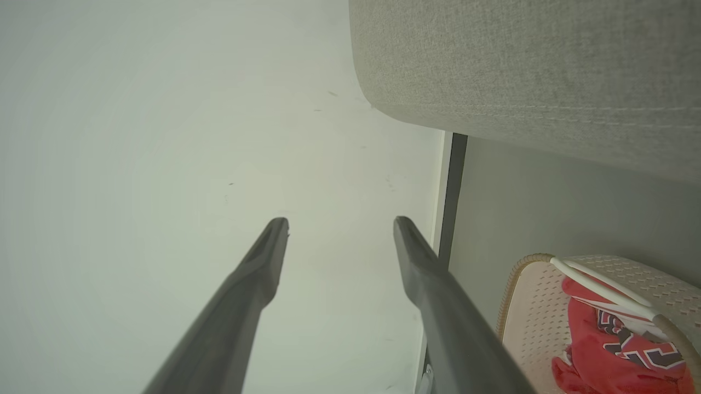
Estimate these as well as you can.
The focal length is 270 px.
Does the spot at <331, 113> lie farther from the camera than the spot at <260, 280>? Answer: Yes.
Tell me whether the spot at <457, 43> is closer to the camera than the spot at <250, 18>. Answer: Yes.
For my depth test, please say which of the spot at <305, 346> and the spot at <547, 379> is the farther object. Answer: The spot at <305, 346>.
